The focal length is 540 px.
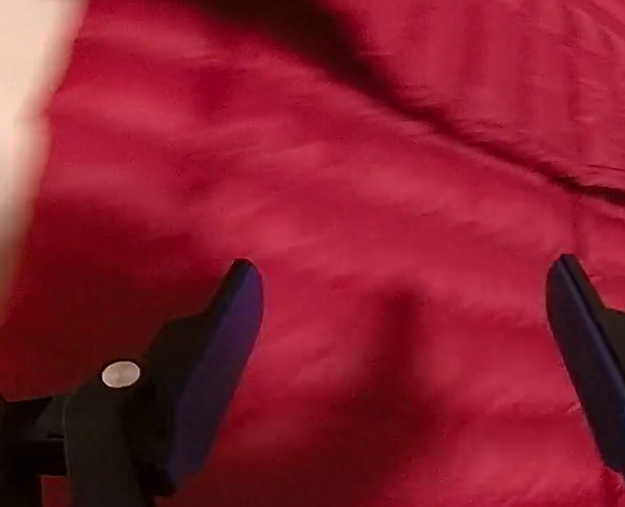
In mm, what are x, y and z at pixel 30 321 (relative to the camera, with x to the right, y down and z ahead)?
(-76, 22, 130)

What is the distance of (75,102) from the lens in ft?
0.48

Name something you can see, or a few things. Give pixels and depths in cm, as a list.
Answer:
- red jacket (343,104): 18.7 cm

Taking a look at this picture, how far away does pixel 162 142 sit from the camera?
155mm

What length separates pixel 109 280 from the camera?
14.1 cm

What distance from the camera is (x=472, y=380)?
0.565 ft

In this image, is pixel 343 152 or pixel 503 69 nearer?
pixel 343 152

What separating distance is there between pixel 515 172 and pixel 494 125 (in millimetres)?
23

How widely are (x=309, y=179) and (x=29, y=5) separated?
4.94 inches

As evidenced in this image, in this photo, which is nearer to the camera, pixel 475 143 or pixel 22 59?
pixel 22 59

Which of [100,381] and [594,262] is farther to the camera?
[594,262]

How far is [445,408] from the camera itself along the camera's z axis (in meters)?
0.17

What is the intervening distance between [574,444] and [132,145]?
0.18 metres

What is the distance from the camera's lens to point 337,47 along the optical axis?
0.19 m

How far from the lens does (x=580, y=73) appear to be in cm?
23.9

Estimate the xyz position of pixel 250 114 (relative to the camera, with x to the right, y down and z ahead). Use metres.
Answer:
(-0.021, -0.045, 0.170)

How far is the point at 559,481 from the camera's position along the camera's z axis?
0.17 m

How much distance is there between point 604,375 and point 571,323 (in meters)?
0.02
